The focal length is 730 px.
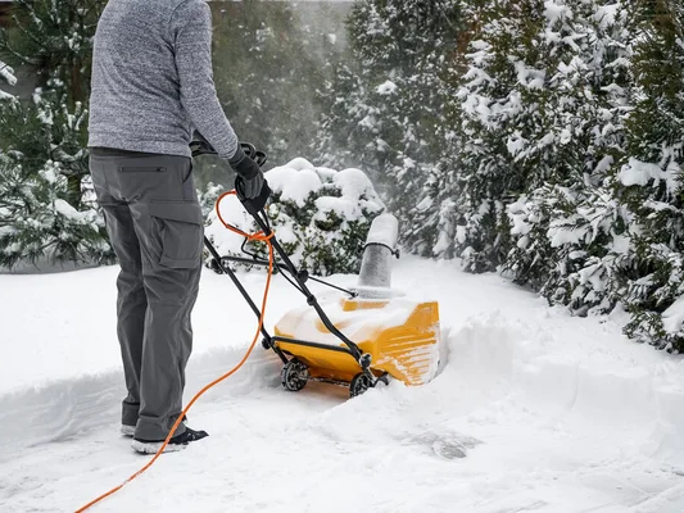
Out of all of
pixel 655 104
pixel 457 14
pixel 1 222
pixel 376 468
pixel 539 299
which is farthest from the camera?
pixel 457 14

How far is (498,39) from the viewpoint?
632 centimetres

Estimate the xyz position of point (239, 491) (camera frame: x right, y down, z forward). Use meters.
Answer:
(-0.38, 0.88, 2.73)

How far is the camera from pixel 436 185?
25.5 ft

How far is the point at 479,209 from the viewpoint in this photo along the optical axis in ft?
22.4

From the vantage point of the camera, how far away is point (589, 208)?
4814 mm

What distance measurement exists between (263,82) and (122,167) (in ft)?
40.0

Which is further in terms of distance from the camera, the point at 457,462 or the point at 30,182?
the point at 30,182

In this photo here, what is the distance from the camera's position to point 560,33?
19.8 ft

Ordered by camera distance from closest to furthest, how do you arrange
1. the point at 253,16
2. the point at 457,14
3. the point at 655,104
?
the point at 655,104 < the point at 457,14 < the point at 253,16

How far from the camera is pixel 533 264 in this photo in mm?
5788

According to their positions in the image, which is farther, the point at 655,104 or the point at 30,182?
the point at 30,182

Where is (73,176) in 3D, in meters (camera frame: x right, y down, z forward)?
(-2.98, -0.89, 8.17)

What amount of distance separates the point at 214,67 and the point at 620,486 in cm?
1309

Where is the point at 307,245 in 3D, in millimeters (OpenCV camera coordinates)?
(-322, -101, 6803)

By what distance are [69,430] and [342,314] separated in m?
1.52

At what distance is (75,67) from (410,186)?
5038 millimetres

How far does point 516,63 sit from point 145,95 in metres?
4.02

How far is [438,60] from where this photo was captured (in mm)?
9258

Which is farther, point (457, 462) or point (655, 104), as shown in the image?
point (655, 104)

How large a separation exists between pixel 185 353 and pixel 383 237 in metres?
1.54

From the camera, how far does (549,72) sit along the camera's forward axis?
5.92 m

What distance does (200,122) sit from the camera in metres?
3.07
